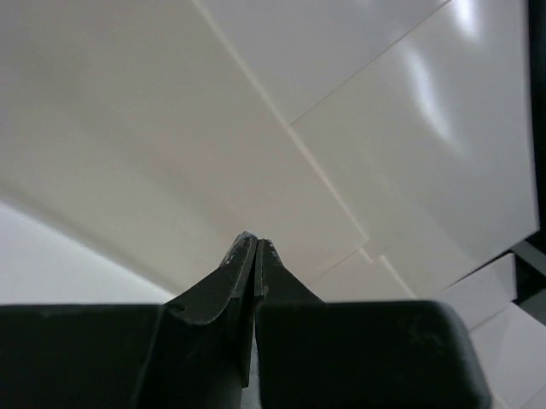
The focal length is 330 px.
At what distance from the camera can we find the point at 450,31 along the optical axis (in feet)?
2.409

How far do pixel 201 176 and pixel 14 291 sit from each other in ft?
1.363

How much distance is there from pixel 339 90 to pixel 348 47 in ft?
0.299

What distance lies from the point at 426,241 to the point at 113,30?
3.730ft

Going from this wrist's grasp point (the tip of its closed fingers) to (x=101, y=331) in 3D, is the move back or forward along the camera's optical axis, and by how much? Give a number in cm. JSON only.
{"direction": "back", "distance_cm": 11.7}

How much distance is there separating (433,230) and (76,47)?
1.151 metres

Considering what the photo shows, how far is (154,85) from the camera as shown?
2.091ft

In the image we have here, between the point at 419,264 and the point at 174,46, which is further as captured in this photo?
the point at 419,264

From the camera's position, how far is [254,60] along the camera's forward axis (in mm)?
661

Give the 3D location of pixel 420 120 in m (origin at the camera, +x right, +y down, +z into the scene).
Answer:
(0.400, -0.231, 0.860)

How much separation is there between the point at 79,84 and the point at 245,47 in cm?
31.5

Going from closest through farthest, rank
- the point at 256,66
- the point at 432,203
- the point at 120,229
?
1. the point at 256,66
2. the point at 120,229
3. the point at 432,203

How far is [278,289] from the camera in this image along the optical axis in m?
0.087

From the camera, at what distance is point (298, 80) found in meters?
0.709

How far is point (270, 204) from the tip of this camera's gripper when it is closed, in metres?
0.743

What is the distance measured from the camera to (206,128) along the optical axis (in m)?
0.717

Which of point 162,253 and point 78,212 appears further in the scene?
point 162,253

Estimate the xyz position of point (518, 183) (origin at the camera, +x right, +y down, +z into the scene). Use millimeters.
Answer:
(872, -89, 1140)

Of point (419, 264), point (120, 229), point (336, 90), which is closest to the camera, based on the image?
point (336, 90)

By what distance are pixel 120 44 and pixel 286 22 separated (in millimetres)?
308

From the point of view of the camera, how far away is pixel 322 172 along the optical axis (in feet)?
2.863

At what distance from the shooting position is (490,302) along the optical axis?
160.8cm

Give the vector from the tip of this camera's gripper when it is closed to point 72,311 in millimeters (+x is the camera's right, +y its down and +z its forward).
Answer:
(-15, -6, -116)

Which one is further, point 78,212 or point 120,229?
point 120,229

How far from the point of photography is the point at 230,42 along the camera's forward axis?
62.9 cm

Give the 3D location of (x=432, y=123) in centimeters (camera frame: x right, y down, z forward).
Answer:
(44.1, -22.9, 87.6)

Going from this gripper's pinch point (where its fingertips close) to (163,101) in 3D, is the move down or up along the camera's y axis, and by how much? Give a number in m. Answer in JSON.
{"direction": "up", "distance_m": 0.231}
